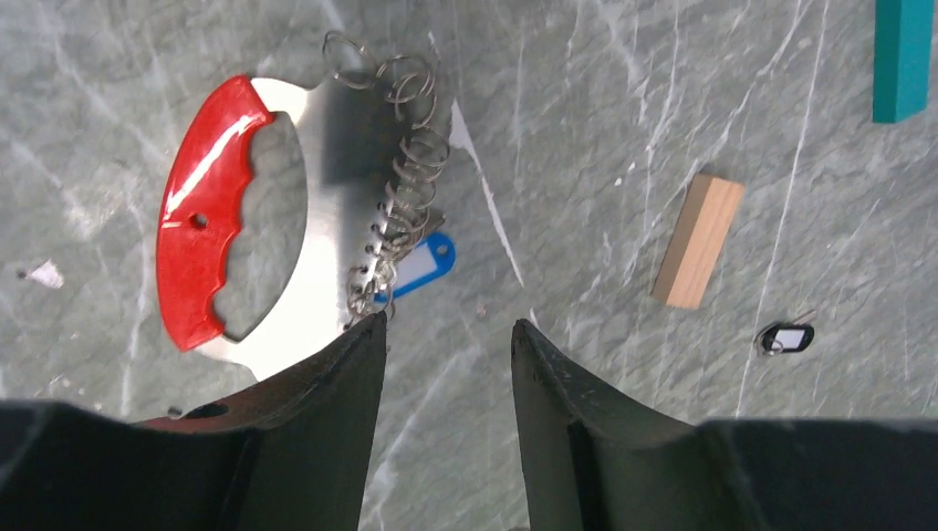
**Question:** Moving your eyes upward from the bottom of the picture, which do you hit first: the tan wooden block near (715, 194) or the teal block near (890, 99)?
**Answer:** the tan wooden block

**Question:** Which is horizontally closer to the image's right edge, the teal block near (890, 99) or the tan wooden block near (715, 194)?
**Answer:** the teal block

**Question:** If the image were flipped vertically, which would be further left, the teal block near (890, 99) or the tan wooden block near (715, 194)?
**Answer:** the tan wooden block

